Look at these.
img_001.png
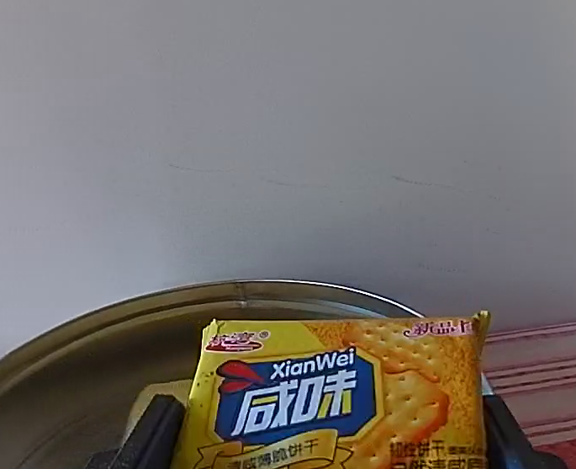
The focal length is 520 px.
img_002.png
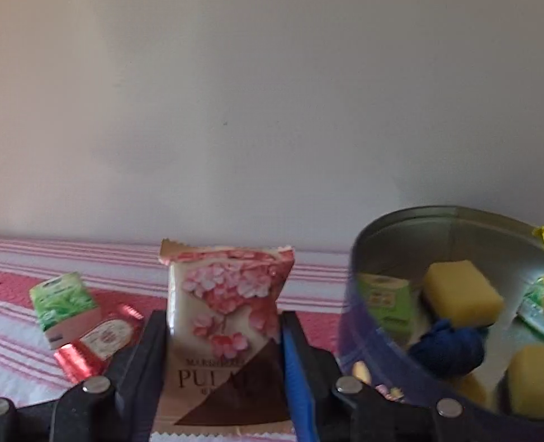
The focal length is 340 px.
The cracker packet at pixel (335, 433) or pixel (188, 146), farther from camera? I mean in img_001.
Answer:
Pixel (188, 146).
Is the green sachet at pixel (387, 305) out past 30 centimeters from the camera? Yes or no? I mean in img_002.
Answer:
No
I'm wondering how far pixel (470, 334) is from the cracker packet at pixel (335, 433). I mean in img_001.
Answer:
I get 3.9 centimeters.
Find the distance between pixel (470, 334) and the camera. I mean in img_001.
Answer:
I'd estimate 11.1 centimeters.
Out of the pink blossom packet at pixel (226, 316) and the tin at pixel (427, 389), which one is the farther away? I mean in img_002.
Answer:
That's the tin.
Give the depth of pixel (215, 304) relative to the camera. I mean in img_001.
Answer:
It's roughly 28.7 centimeters from the lens.
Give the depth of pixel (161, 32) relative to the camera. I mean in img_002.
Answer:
It's 29.4 centimeters away.
